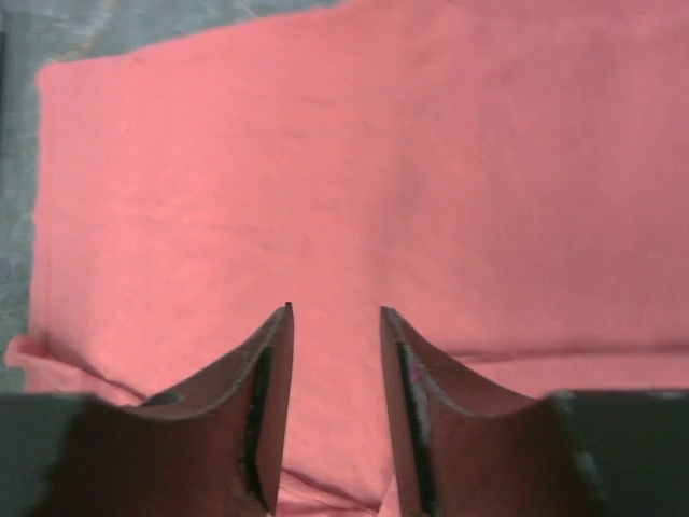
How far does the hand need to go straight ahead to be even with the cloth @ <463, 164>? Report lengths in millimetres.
Looks like 97 millimetres.
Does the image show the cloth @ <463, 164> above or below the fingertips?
In the image, the cloth @ <463, 164> is above the fingertips.
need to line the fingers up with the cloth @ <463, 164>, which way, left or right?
right
